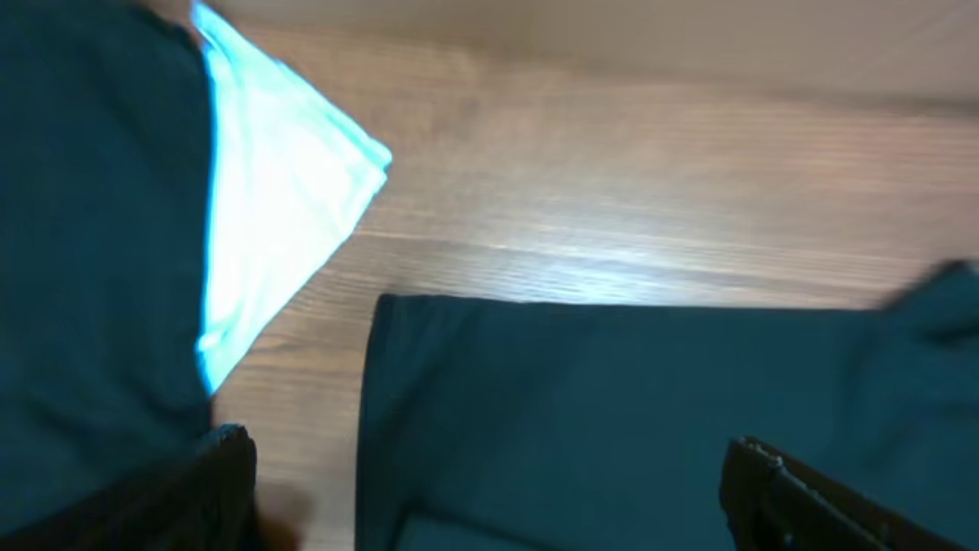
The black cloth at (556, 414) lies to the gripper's right.
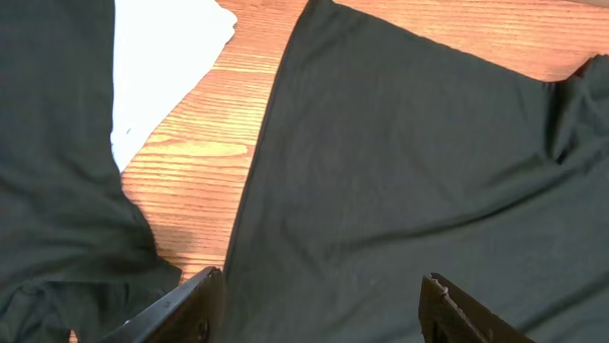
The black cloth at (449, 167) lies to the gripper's right.
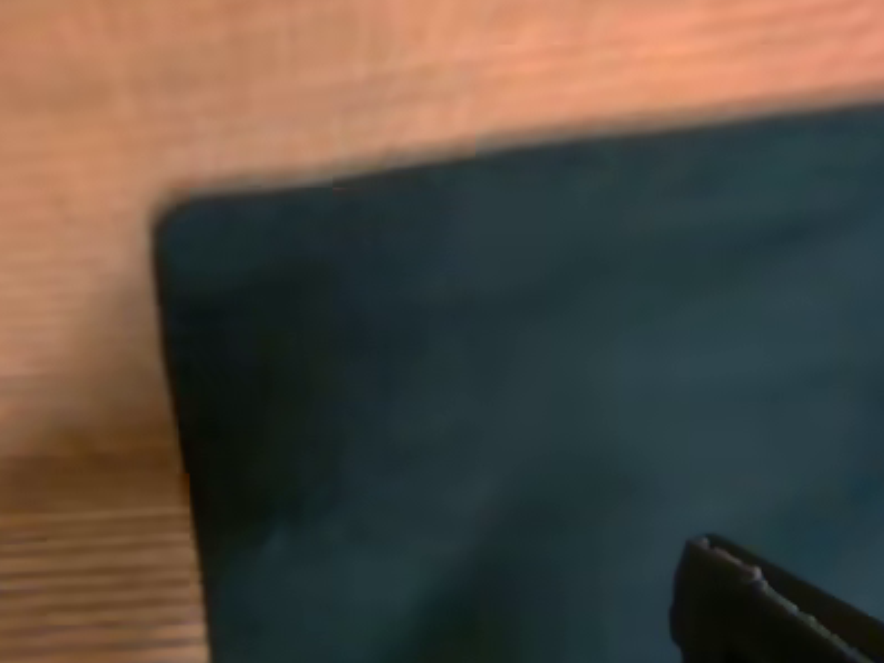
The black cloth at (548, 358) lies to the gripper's right.
